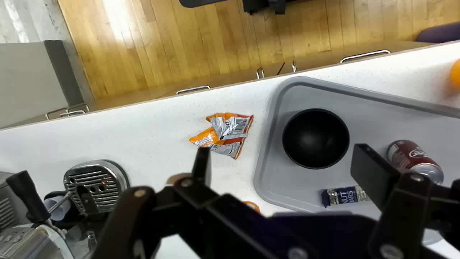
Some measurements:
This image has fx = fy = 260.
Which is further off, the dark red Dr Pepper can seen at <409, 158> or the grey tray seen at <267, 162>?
The grey tray.
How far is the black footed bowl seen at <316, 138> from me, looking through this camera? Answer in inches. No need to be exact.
22 in.
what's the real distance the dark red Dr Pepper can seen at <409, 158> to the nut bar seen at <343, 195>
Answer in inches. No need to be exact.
6 in.
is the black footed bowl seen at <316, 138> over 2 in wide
Yes.
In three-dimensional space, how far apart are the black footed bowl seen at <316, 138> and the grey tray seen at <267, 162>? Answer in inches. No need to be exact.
5 in.
